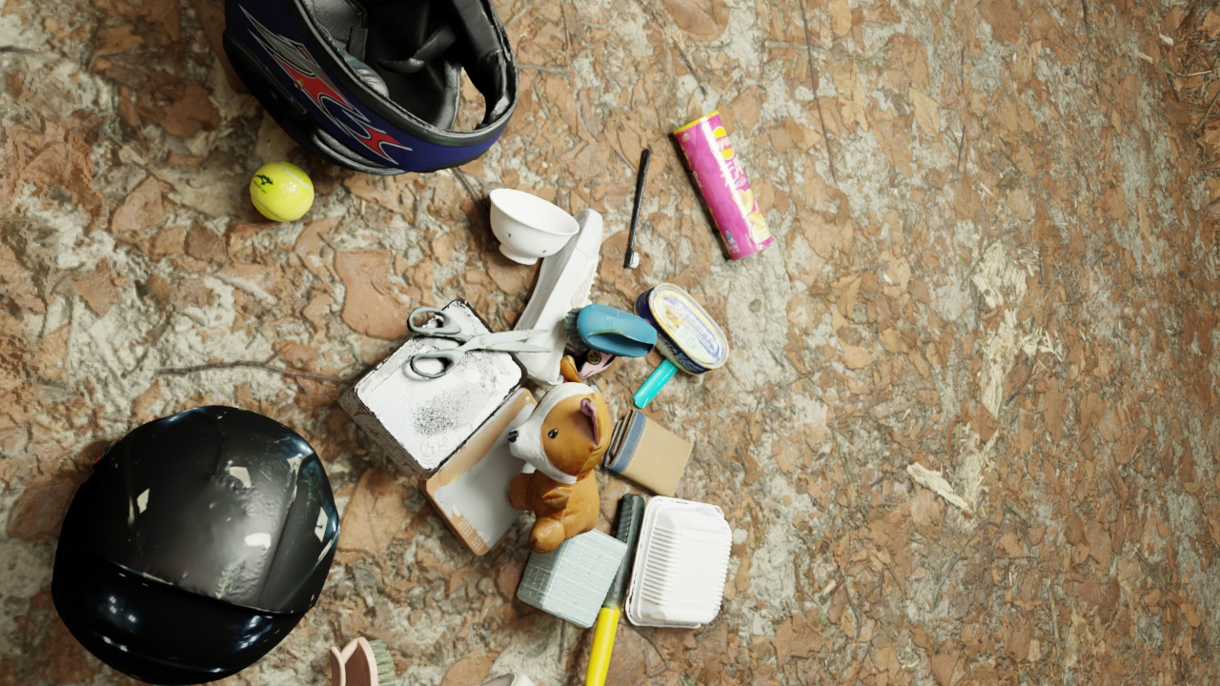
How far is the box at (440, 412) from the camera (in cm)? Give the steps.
Opposite edges: (383, 360), (521, 514)
Real span across the view ~ 24.4 cm
Apparent span = sqrt((521 - 383)**2 + (514 - 360)**2) = 207 px
Focal length ~ 870 px
Distance = focal length * real span / apparent span = 870 * 24.4 / 207 = 102.6 cm
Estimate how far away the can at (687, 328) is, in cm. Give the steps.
Opposite edges: (651, 288), (714, 369)
Real span across the view ~ 14.3 cm
Apparent span = sqrt((714 - 651)**2 + (369 - 288)**2) = 103 px
Distance = focal length * real span / apparent span = 870 * 14.3 / 103 = 120.8 cm
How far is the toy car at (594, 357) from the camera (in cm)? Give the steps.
Opposite edges: (571, 321), (607, 369)
Real span across the view ~ 7.9 cm
Apparent span = sqrt((607 - 571)**2 + (369 - 321)**2) = 60 px
Distance = focal length * real span / apparent span = 870 * 7.9 / 60 = 114.5 cm
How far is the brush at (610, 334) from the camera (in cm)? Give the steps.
Opposite edges: (564, 320), (656, 341)
Real span across the view ~ 11.7 cm
Apparent span = sqrt((656 - 564)**2 + (341 - 320)**2) = 94 px
Distance = focal length * real span / apparent span = 870 * 11.7 / 94 = 108.3 cm
